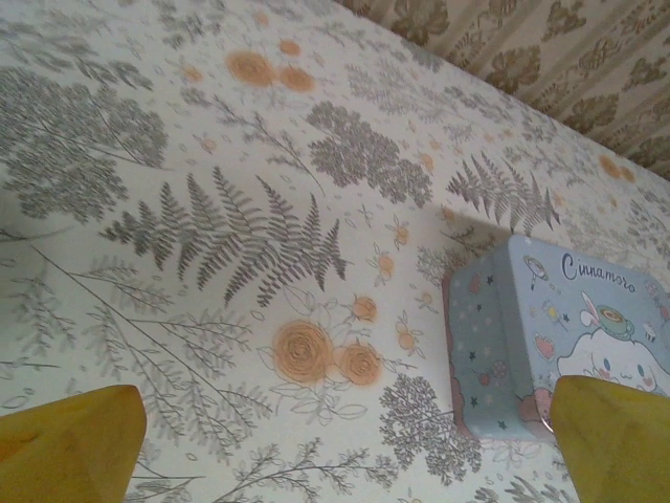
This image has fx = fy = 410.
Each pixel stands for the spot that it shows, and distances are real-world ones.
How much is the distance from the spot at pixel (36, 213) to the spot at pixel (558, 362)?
I'd say 31.7 centimeters.
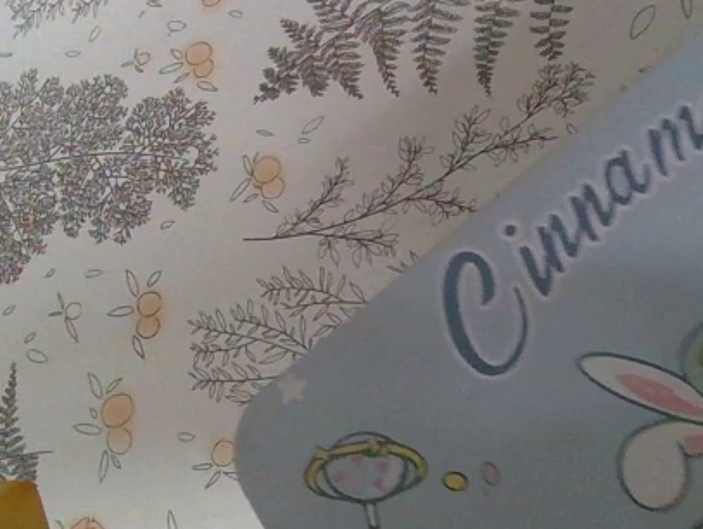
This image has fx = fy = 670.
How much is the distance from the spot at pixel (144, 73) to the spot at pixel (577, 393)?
I'd say 21.8 centimeters.
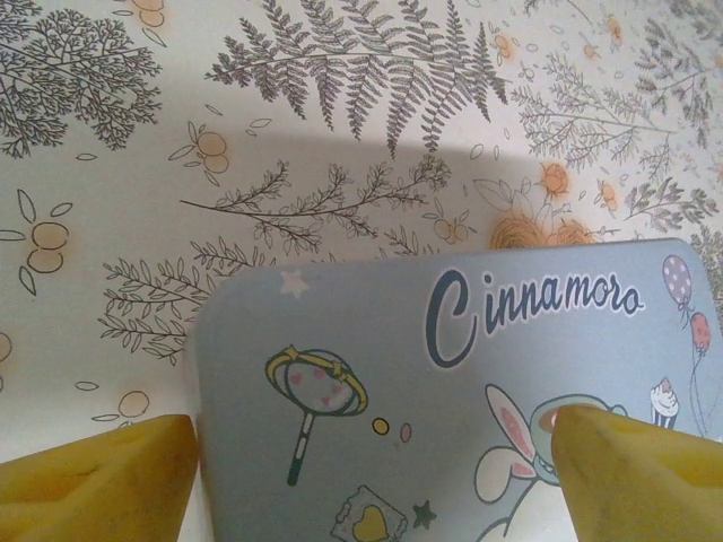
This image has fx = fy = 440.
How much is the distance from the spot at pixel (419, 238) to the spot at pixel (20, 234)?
I'd say 14.5 centimeters.
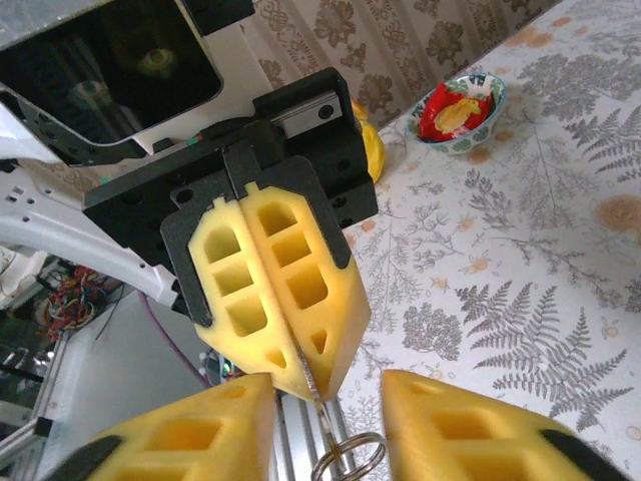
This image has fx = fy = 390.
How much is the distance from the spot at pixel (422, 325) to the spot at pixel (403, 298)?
I'd say 4.1 centimeters.
